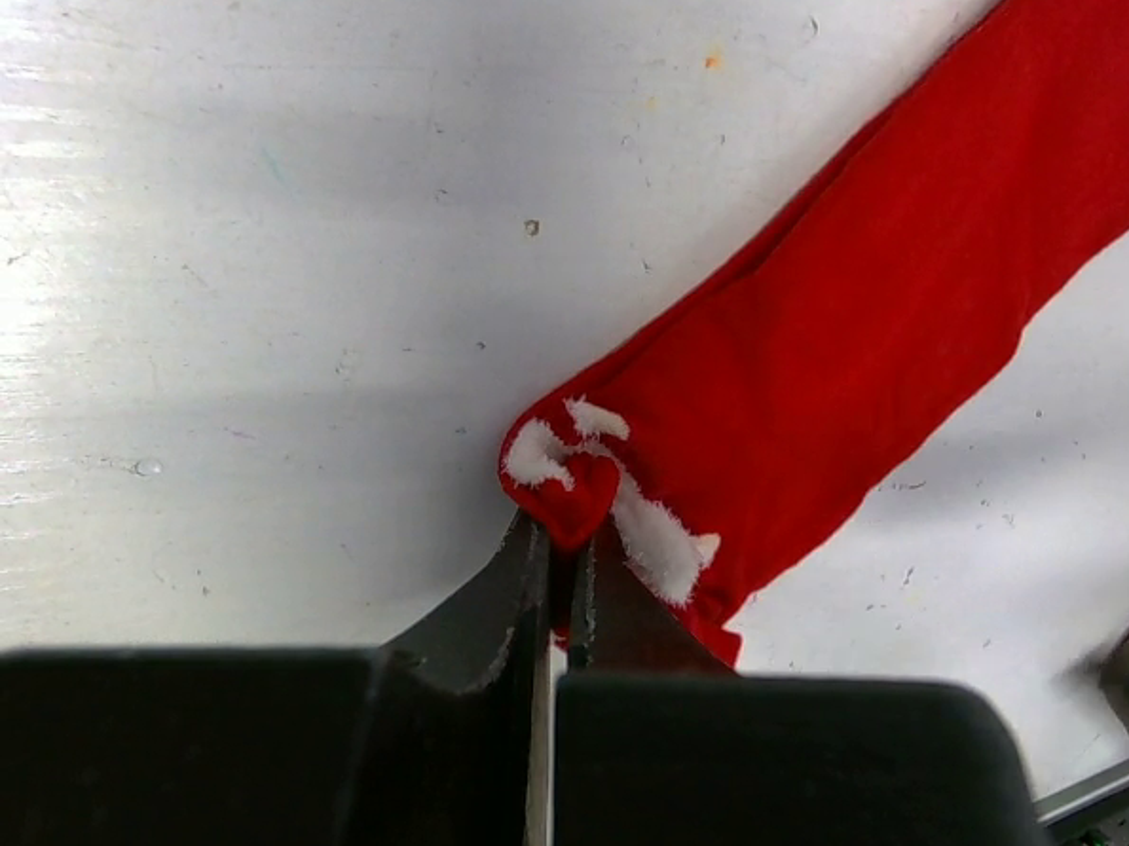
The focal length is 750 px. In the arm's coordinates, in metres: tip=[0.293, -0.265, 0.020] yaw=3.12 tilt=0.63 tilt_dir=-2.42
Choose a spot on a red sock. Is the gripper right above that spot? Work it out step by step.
Red sock: at (744, 422)
Spot straight below the gripper: (551, 496)
Error right in the picture ≈ 0.043 m
Error up in the picture ≈ 0.012 m
Picture right, in the arm's axes = (cos(yaw), sin(yaw)) = (cos(3.12), sin(3.12)) = (-1.000, 0.022)
Picture up, in the arm's axes = (-sin(yaw), cos(yaw)) = (-0.022, -1.000)
Move = error right · picture right + error up · picture up = 0.043 · (-1.000, 0.022) + 0.012 · (-0.022, -1.000) = (-0.043, -0.011) m
Target = tip + move = (0.293, -0.265) + (-0.043, -0.011) = (0.250, -0.276) m
Distance to move = √((-0.043)² + (-0.011)²) = 0.044 m
Lined up (within 0.02 m)? 0.044 ≥ 0.02, so no
